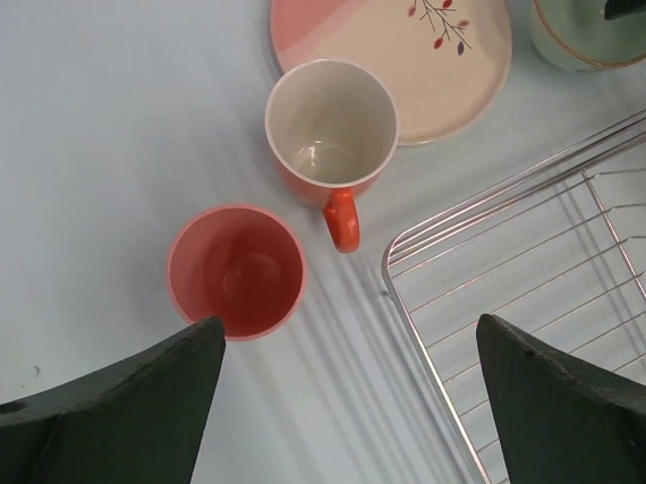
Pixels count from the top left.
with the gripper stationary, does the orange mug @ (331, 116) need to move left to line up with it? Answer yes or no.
No.
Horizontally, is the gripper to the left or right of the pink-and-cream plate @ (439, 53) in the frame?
left
